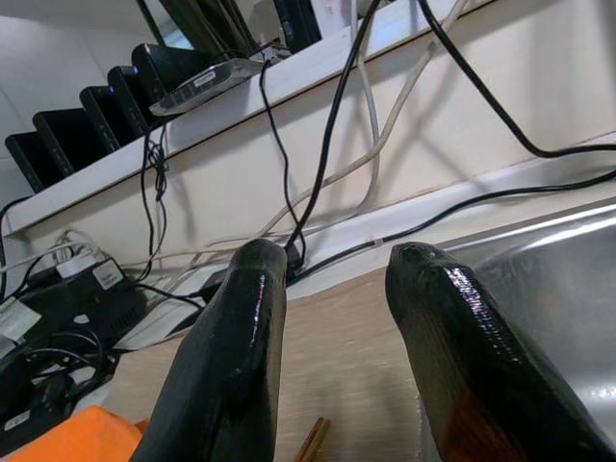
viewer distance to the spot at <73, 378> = 44 cm
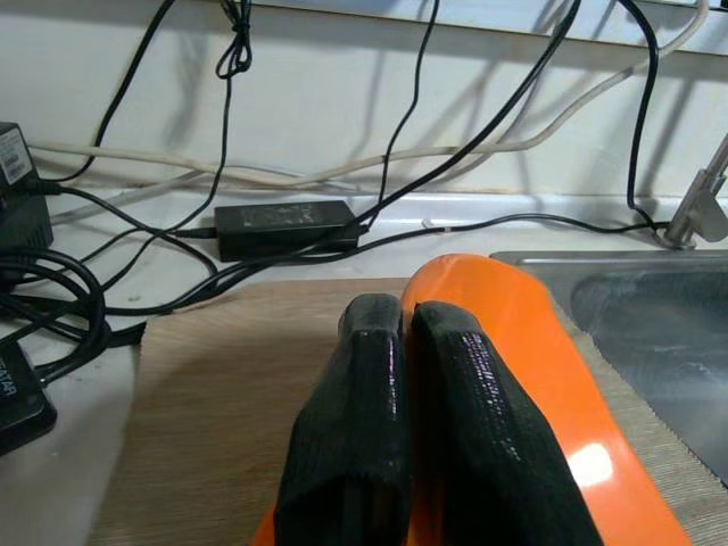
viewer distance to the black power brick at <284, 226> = 42 cm
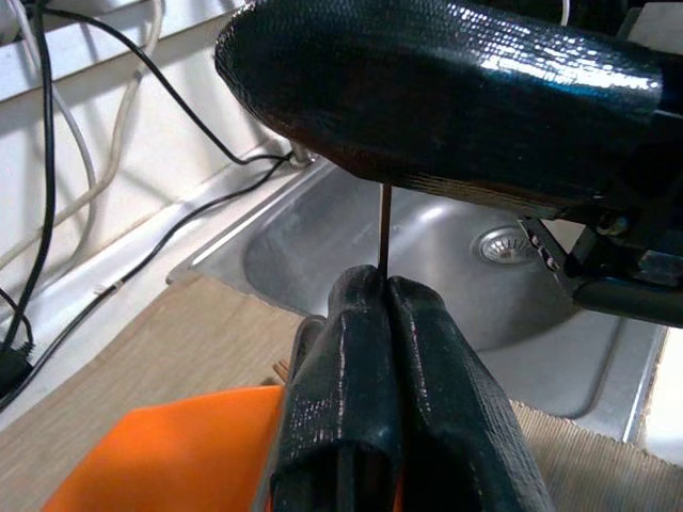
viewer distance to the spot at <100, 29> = 39 cm
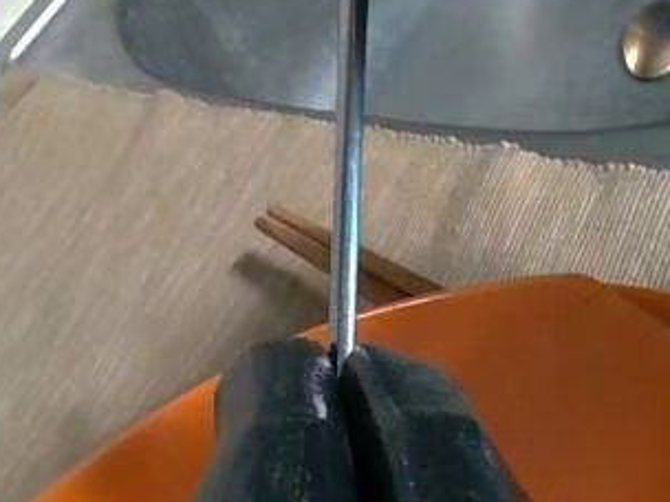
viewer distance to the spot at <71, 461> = 27 cm
